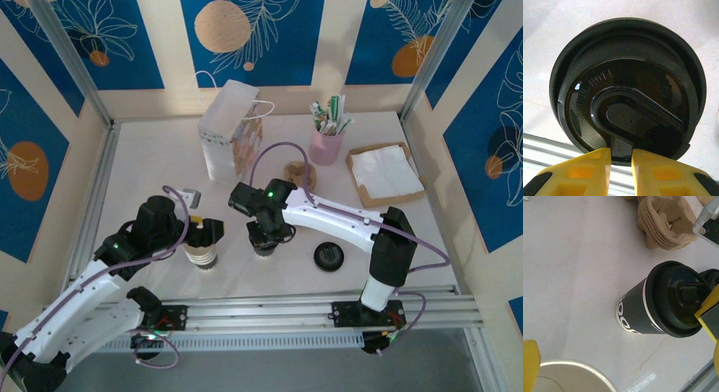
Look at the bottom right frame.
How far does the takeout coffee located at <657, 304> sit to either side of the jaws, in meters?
Right 0.033 meters.
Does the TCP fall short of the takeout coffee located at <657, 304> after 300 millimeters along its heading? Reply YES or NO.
NO.
